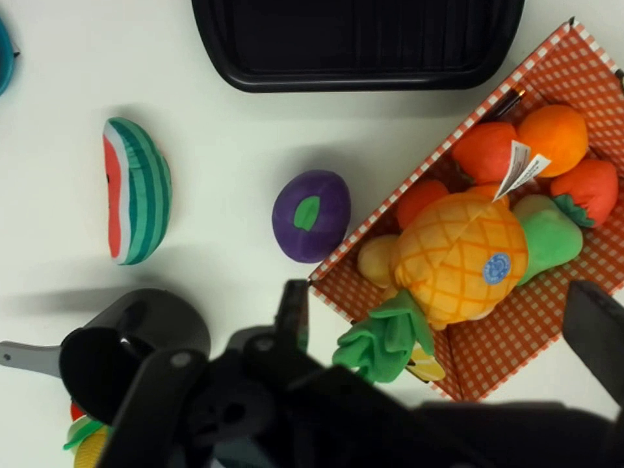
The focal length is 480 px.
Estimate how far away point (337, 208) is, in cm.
39.0
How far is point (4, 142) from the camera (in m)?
0.435
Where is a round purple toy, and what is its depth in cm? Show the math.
Location: (320, 231)
Edge pixels: (303, 263), (318, 170)
Apparent size = √((318 − 303)² + (263 − 170)²) = 94 px
True size ≈ 8.0 cm
Depth = focal length × true size / apparent size = 480 × 8.0 / 94 = 40.9 cm
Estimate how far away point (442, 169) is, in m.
0.425
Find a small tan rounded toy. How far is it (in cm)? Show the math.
Location: (376, 259)
Edge pixels: (375, 285), (378, 236)
Apparent size = √((378 − 375)² + (285 − 236)²) = 49 px
True size ≈ 4.2 cm
Depth = focal length × true size / apparent size = 480 × 4.2 / 49 = 41.1 cm
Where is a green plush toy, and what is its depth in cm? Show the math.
Location: (551, 234)
Edge pixels: (546, 196), (550, 268)
Apparent size = √((550 − 546)² + (268 − 196)²) = 72 px
True size ≈ 6.1 cm
Depth = focal length × true size / apparent size = 480 × 6.1 / 72 = 40.7 cm
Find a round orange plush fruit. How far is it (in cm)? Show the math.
Location: (554, 140)
Edge pixels: (540, 108), (572, 168)
Apparent size = √((572 − 540)² + (168 − 108)²) = 68 px
True size ≈ 5.5 cm
Depth = focal length × true size / apparent size = 480 × 5.5 / 68 = 38.8 cm
